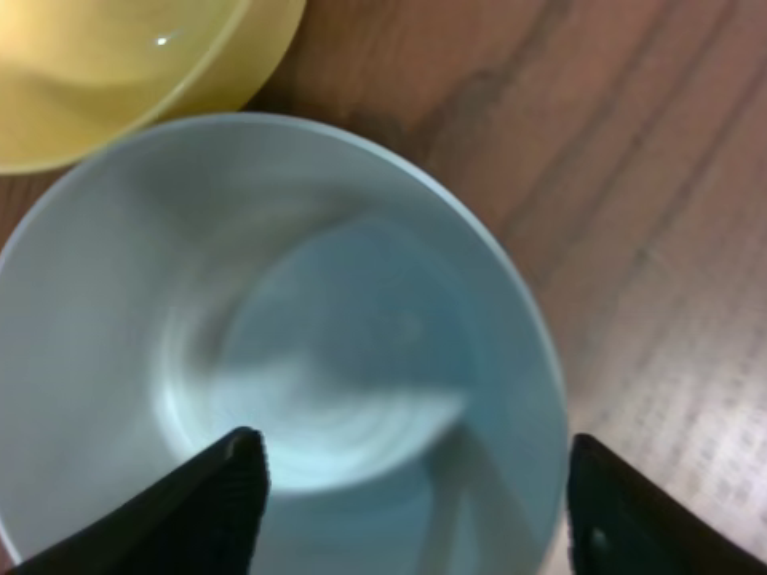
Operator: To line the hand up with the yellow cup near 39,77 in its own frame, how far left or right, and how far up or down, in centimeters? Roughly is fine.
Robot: 10 cm to the left / 6 cm up
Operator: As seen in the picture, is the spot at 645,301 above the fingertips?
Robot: Yes
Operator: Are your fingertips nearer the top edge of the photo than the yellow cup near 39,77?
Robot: No
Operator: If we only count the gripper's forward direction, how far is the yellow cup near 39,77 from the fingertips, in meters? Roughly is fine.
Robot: Approximately 0.08 m
